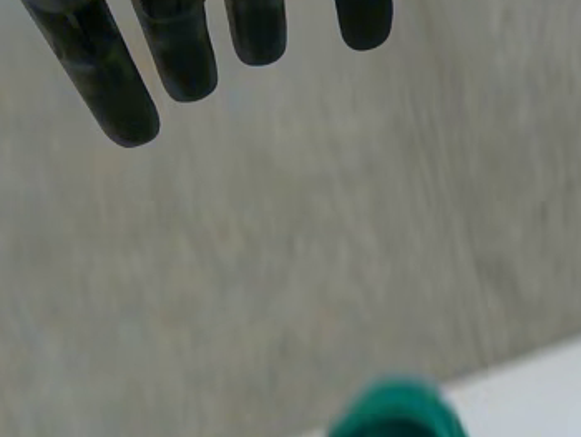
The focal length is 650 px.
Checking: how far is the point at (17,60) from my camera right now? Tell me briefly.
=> Seen from the camera, the point at (17,60) lies at a depth of 63.8 cm.
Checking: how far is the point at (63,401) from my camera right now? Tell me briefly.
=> Seen from the camera, the point at (63,401) lies at a depth of 65.5 cm.
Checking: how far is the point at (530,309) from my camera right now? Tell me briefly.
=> Seen from the camera, the point at (530,309) lies at a depth of 68.0 cm.
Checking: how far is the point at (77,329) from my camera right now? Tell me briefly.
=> Seen from the camera, the point at (77,329) lies at a depth of 65.3 cm.
